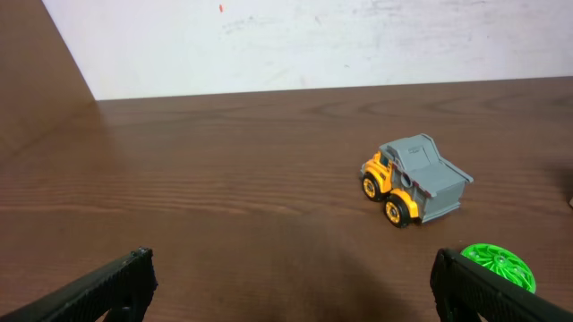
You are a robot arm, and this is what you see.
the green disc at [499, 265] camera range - 8.9 inches.
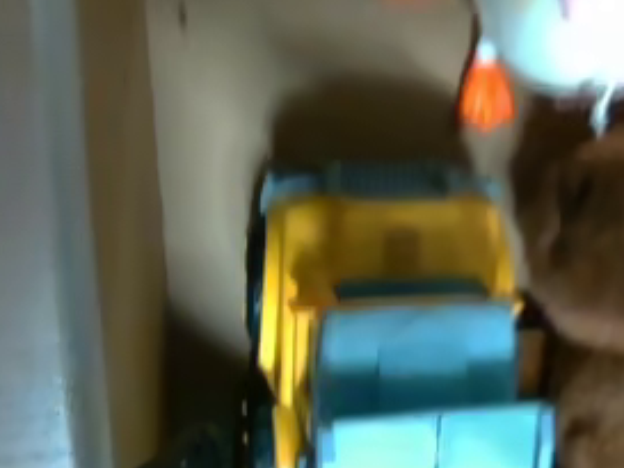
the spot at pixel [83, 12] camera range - 4.1 inches.
